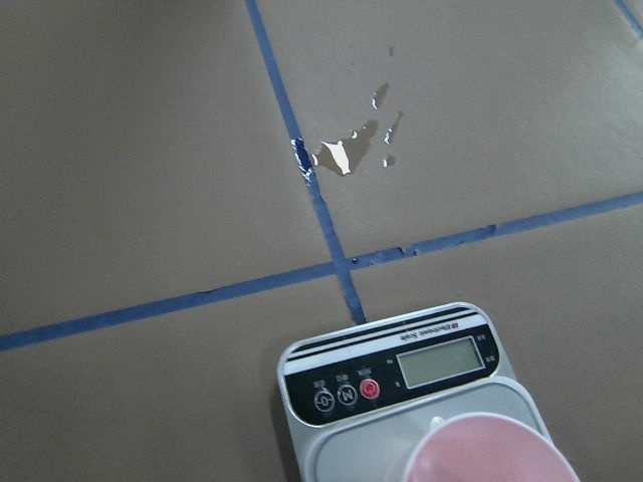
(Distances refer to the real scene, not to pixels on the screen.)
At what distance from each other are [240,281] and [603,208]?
0.306 m

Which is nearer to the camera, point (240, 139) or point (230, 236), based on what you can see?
point (230, 236)

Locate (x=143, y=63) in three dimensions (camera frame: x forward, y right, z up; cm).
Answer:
(40.2, -15.4, 15.5)

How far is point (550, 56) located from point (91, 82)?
428mm

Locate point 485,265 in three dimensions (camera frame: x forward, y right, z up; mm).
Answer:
(358, 125, -17)

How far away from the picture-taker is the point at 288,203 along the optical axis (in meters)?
0.362

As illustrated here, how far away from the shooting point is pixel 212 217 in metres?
0.349

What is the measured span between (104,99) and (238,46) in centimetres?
12.5

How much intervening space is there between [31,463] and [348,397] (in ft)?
0.625

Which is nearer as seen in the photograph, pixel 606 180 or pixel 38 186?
pixel 38 186

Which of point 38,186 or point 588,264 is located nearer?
point 38,186

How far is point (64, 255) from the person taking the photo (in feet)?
1.068

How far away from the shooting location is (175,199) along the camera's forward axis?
13.87 inches

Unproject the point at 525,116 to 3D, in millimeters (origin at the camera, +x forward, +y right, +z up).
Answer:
(426, 186, 116)

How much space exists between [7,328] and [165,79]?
228mm

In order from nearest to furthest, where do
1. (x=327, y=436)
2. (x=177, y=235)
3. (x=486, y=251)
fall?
(x=327, y=436)
(x=177, y=235)
(x=486, y=251)

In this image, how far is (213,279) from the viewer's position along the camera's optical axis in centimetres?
32.9

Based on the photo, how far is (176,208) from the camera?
0.349 m

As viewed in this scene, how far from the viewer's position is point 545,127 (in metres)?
0.424

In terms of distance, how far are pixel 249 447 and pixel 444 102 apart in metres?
0.326

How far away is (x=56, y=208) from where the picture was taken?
1.112 feet

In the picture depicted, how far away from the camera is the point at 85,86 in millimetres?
385

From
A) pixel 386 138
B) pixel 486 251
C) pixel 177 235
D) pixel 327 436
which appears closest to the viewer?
pixel 327 436
